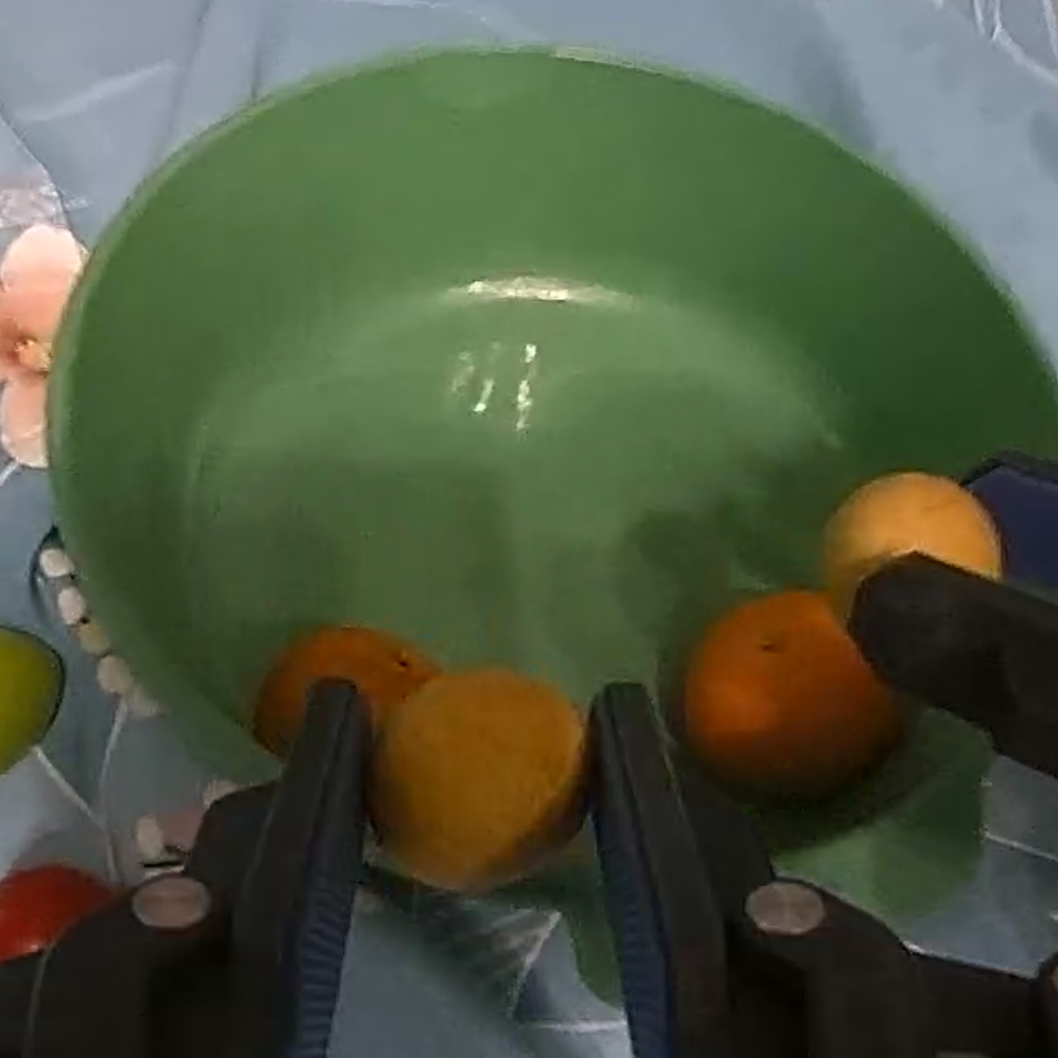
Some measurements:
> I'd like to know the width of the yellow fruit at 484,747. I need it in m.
~0.02 m
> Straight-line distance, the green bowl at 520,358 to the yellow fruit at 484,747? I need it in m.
~0.18 m
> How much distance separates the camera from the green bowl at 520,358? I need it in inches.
~11 in
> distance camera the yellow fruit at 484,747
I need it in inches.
~4 in
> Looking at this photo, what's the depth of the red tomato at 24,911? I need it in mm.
~160 mm
